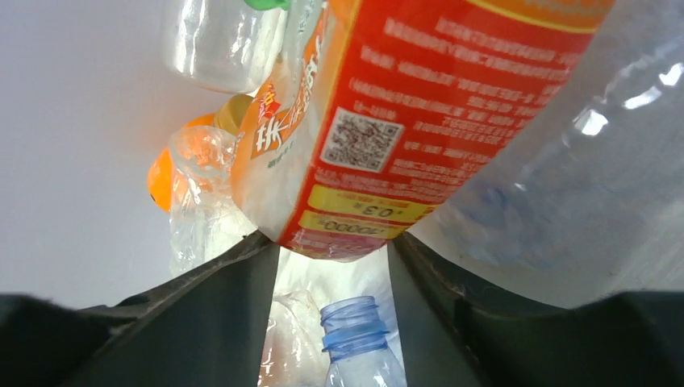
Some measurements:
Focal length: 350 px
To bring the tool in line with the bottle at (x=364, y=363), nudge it right.
